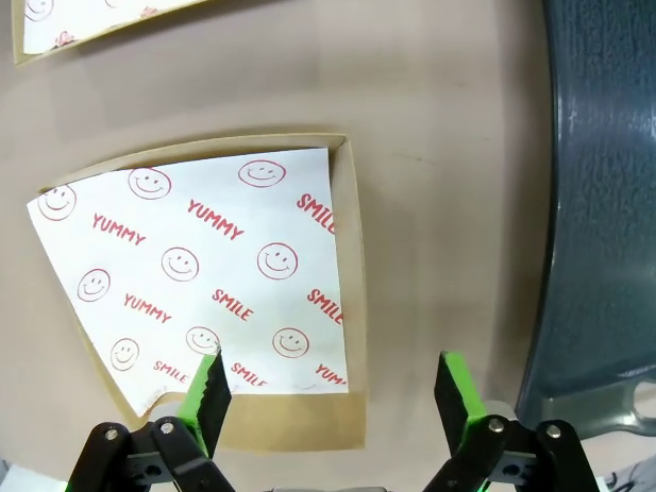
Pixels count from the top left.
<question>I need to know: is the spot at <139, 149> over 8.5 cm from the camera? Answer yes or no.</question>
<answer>yes</answer>
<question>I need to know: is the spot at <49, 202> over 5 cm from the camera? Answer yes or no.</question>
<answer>yes</answer>
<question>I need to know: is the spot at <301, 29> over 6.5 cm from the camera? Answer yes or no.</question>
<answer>yes</answer>
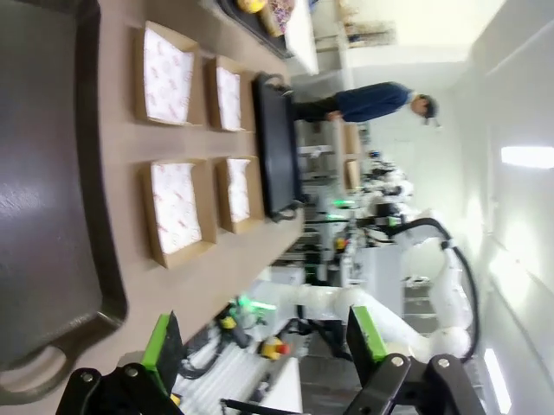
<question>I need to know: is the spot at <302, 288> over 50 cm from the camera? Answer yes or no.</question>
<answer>yes</answer>
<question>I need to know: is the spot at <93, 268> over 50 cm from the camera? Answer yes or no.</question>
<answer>no</answer>
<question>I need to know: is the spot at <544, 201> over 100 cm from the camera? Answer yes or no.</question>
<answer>yes</answer>
